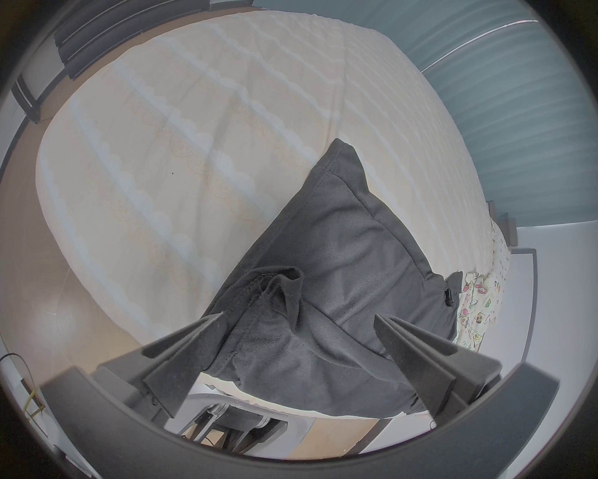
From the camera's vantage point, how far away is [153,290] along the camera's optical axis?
10.5 cm

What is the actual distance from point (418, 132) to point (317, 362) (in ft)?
1.643

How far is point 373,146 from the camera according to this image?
0.211m

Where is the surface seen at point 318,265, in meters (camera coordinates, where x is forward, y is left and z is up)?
(0.157, -0.020, -0.026)

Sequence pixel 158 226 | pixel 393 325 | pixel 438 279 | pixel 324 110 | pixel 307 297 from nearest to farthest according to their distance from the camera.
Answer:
pixel 393 325
pixel 158 226
pixel 307 297
pixel 324 110
pixel 438 279

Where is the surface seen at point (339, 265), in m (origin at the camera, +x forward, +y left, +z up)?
(0.167, -0.044, -0.028)

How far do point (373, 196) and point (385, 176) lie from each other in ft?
0.191

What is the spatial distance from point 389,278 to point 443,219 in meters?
0.265

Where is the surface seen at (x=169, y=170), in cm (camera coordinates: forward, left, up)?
(11.3, 11.4, 6.1)

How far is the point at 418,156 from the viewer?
27.1 cm

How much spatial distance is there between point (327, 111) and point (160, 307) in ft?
0.954

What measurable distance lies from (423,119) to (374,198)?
0.421 metres

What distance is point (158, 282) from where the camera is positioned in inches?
4.20

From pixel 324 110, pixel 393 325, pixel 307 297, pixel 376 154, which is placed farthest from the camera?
pixel 376 154

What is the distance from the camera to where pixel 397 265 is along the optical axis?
20.6cm

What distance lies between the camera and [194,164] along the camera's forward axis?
4.80 inches

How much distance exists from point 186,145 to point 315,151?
0.134m

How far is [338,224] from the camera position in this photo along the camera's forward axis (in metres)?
0.168

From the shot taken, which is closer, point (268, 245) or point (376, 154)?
point (268, 245)

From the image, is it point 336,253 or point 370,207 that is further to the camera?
point 370,207

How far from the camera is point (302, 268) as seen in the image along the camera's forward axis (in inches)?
5.94

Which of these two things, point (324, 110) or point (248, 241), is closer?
point (248, 241)

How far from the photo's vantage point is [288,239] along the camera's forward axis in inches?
5.81
